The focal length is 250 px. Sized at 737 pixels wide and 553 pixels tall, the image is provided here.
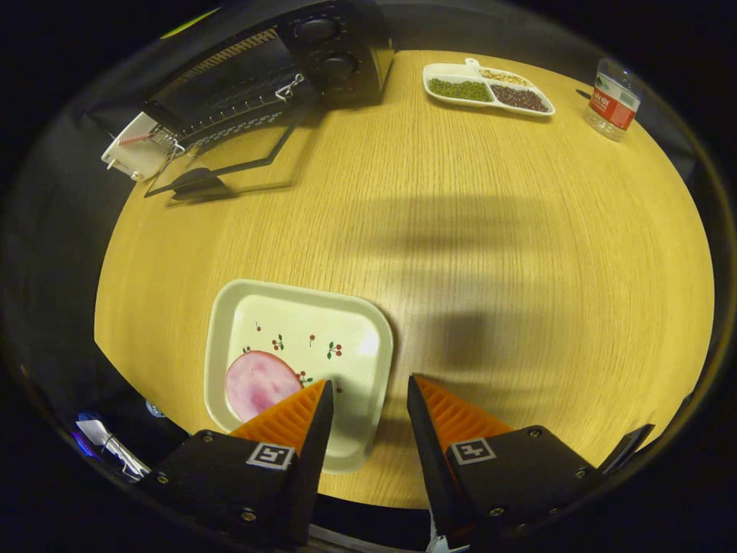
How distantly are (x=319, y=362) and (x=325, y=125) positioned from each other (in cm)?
29.2

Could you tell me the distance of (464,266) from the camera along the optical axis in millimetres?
164

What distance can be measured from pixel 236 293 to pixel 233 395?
107 mm

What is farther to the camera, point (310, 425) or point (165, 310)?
point (165, 310)

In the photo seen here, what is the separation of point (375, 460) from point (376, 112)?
395 millimetres

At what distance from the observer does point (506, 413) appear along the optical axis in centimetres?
12.8

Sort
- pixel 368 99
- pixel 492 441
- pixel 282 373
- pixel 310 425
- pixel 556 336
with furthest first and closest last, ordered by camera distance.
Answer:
pixel 368 99 > pixel 282 373 > pixel 556 336 > pixel 310 425 > pixel 492 441

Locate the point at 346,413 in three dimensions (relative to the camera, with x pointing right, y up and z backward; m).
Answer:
(-0.016, -0.116, -0.156)

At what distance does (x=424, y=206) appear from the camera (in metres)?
0.183

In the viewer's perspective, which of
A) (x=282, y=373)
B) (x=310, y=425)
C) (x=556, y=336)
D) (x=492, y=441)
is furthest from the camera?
(x=282, y=373)

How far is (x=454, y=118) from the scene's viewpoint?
0.198m

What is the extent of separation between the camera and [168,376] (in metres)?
0.223

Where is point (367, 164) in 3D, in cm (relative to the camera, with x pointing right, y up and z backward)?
(-0.1, 11.9, -20.8)

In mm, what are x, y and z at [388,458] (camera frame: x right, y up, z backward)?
(16, -160, -140)

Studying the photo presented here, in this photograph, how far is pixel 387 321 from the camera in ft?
0.525

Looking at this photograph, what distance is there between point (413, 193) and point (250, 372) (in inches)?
8.55

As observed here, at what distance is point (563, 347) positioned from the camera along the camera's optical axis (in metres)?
0.129

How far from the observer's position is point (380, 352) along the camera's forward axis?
0.531 feet

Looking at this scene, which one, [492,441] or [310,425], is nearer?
[492,441]

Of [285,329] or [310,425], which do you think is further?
[285,329]

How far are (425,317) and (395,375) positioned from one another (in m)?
0.051

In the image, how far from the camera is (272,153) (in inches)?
7.24

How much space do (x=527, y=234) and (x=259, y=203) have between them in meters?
0.255
